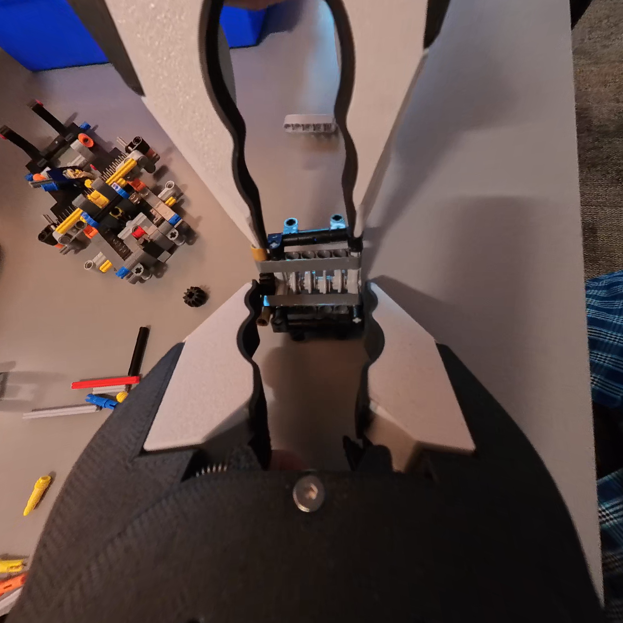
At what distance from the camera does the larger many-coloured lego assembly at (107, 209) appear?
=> The camera depth at the larger many-coloured lego assembly at (107, 209) is 6.9 inches.
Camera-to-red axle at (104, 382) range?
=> From where the picture was taken, the red axle at (104, 382) is about 6.5 inches away.
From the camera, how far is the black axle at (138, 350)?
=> Seen from the camera, the black axle at (138, 350) lies at a depth of 6.6 inches.
